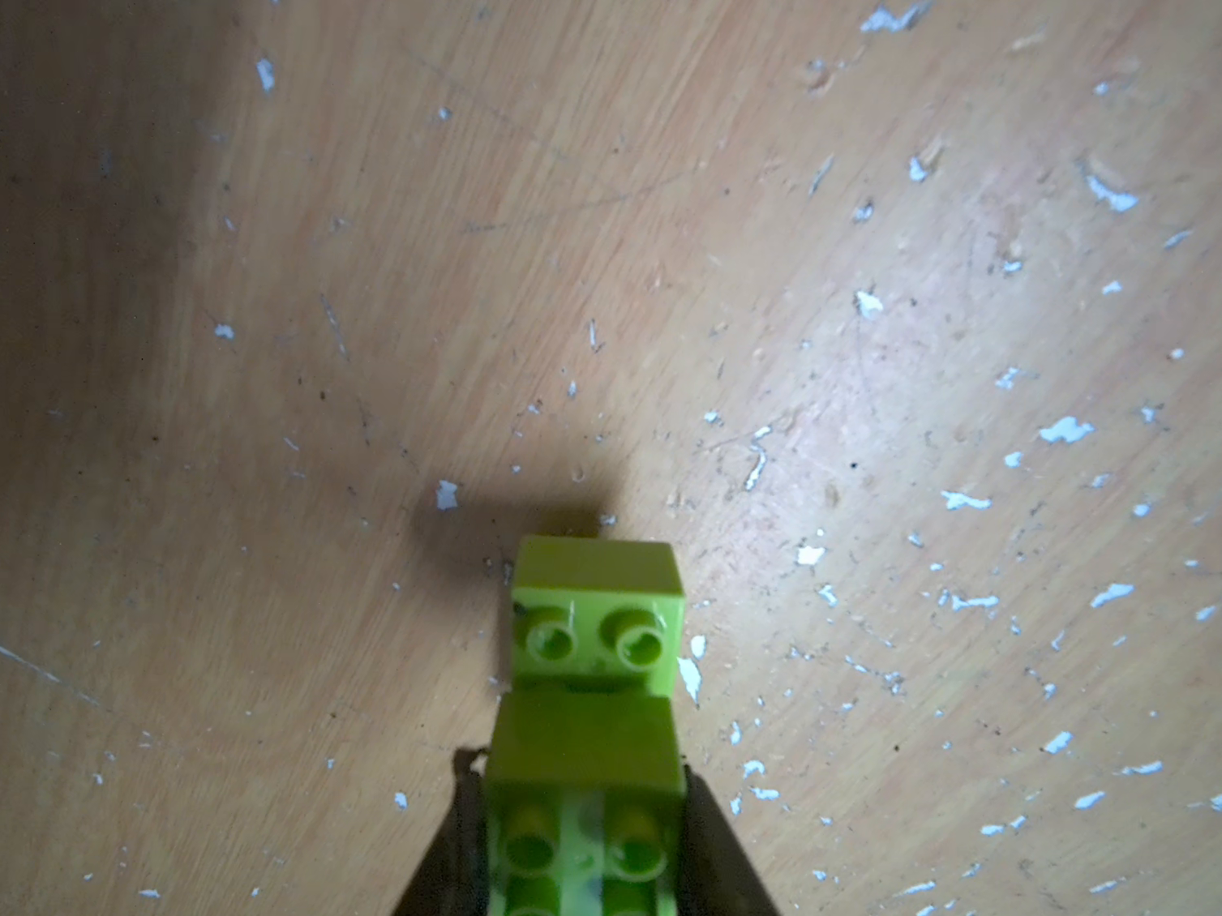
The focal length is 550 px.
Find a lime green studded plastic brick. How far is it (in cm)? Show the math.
Position in the image: (593, 592)
Opposite edges: (514, 611), (681, 620)
Apparent size = sqrt((681 - 514)^2 + (620 - 611)^2) = 167 px
Physical size ≈ 2.9 cm
Depth = focal length * physical size / apparent size = 550 * 2.9 / 167 = 9.6 cm
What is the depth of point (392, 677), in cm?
15.1
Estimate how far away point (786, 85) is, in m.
0.097
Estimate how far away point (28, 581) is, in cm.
13.8
